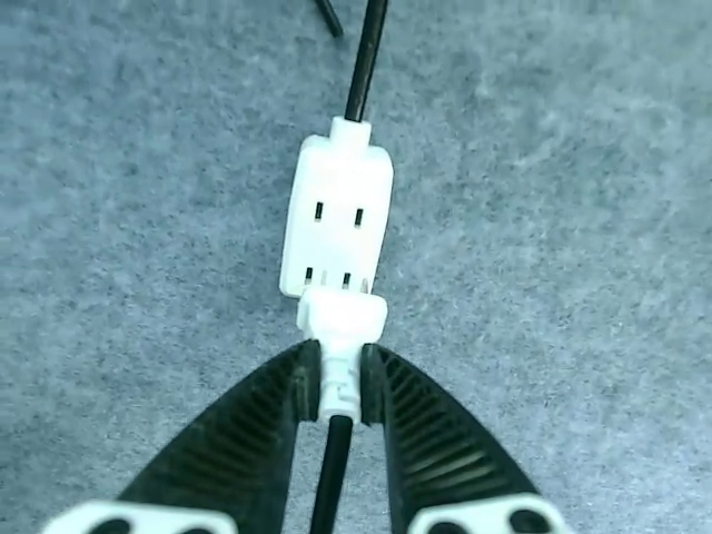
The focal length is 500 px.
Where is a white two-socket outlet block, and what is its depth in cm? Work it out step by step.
Location: (339, 203)
Edges: (289, 203), (386, 219)
Size in the image = √((386 − 289)² + (219 − 203)²) = 98 px
Real size ≈ 2.9 cm
Depth = focal length × real size ÷ size in the image = 500 × 2.9 ÷ 98 = 14.8 cm
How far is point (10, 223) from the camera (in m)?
0.172
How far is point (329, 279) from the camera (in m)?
0.157
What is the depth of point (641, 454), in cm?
21.3
